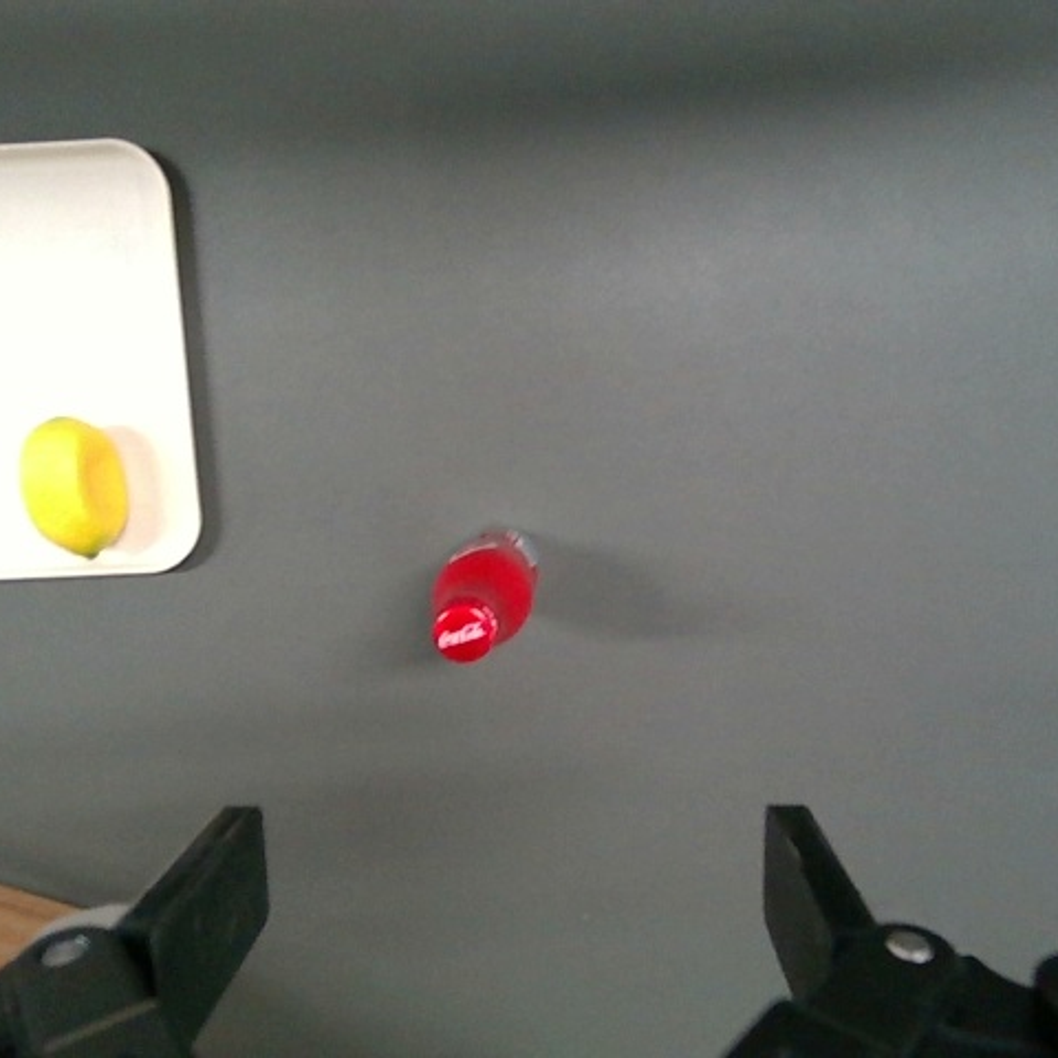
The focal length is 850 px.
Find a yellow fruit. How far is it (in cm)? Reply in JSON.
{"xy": [71, 463], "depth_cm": 49.0}
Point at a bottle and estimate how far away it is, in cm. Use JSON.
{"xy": [483, 594], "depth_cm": 41.6}
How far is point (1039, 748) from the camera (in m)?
0.563
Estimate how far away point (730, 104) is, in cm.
51.4
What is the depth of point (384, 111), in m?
0.515
